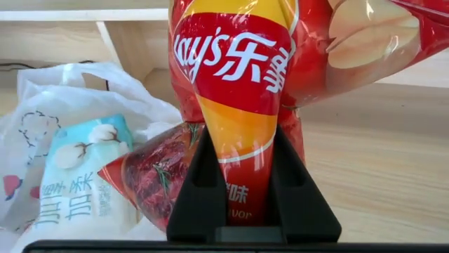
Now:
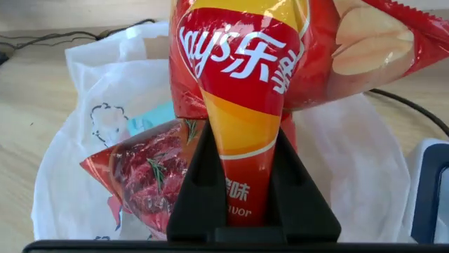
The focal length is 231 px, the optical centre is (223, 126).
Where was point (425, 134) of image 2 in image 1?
hidden
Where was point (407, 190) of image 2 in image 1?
hidden
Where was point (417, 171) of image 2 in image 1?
hidden
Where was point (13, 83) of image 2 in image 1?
out of view
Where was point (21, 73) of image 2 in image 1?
out of view
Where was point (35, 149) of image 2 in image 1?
out of view
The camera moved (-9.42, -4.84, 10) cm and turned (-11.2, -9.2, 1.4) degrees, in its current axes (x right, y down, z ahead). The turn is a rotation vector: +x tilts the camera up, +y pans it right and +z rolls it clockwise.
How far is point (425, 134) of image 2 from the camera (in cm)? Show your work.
In image 1: hidden, so can't triangulate
Depth by eye ≈ 25.8 cm
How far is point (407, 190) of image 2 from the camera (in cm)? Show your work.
In image 1: hidden, so can't triangulate
Depth by eye ≈ 17.0 cm
